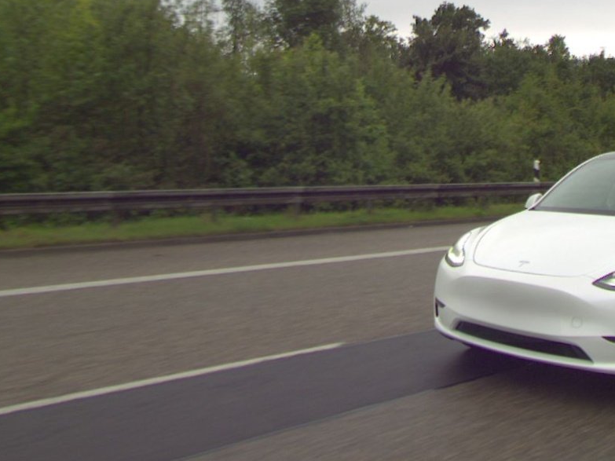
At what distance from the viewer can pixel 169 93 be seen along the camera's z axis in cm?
1743

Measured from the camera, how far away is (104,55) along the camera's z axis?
57.0 ft

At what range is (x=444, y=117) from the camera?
2383 cm

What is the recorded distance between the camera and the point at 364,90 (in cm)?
2523

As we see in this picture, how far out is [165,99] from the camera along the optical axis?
670 inches

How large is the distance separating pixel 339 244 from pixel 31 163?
663 centimetres

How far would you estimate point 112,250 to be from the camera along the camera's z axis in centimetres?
1185

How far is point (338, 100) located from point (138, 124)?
5.83 m

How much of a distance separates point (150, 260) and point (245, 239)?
2955 mm

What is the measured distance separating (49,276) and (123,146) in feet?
28.5

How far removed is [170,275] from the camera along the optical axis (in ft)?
31.8

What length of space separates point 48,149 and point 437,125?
12.9m

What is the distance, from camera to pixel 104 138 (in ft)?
57.1

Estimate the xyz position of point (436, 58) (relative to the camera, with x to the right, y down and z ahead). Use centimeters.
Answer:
(922, -1184, 5465)

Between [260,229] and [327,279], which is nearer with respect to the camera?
[327,279]

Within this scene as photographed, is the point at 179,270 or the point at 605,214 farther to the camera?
the point at 179,270

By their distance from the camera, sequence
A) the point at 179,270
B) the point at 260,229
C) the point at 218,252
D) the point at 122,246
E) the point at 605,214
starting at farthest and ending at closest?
the point at 260,229 > the point at 122,246 > the point at 218,252 > the point at 179,270 > the point at 605,214

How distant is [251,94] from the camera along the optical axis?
21.2 meters

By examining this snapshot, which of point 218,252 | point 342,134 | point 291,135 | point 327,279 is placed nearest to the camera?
point 327,279

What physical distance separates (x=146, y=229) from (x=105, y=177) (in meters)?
3.44

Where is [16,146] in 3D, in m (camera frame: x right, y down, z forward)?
(-5.92, -1.67, 15.94)

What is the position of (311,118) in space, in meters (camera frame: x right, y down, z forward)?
(0.13, -3.32, 23.65)

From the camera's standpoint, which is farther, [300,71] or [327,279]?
[300,71]
